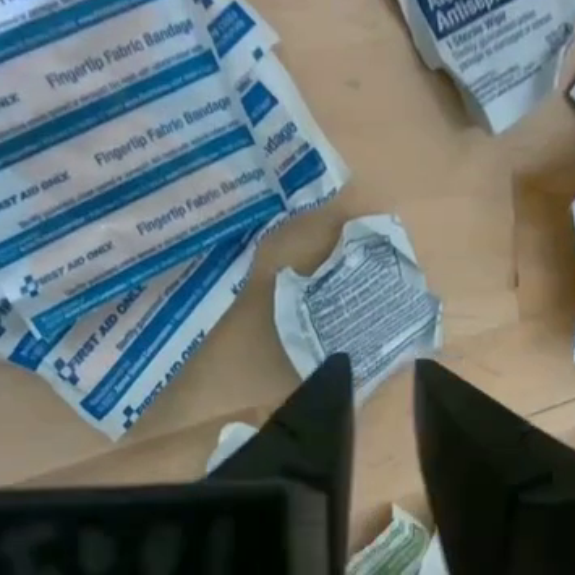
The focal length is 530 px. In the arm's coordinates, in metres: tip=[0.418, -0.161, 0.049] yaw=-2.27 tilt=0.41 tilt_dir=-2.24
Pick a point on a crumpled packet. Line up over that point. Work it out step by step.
Crumpled packet: pixel (357, 305)
Where the gripper would land: (346, 338)
Offset right in the picture: about 0.003 m
Offset up in the picture: about 0.009 m
Picture right, in the arm's axes = (cos(yaw), sin(yaw)) = (cos(-2.27), sin(-2.27)) = (-0.644, -0.765)
Picture up, in the arm's axes = (-sin(yaw), cos(yaw)) = (0.765, -0.644)
Move = offset right * picture right + offset up * picture up = 0.003 * (-0.644, -0.765) + 0.009 * (0.765, -0.644) = (0.005, -0.008) m
Target = tip + move = (0.418, -0.161) + (0.005, -0.008) = (0.423, -0.169) m
Distance to move = sqrt(0.005^2 + (-0.008)^2) = 0.009 m
Already lined up (within 0.02 m)? 0.009 < 0.02, so yes
